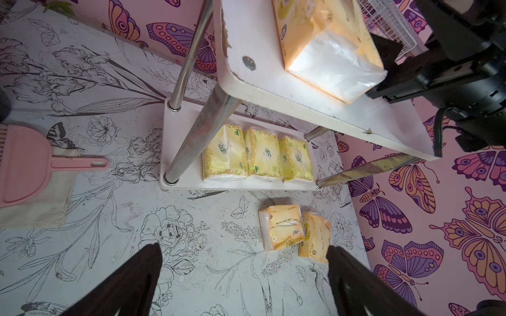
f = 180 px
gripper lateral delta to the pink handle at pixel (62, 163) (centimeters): left: 32.2
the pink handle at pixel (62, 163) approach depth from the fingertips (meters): 0.210
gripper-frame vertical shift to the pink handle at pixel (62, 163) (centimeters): down: 6.6
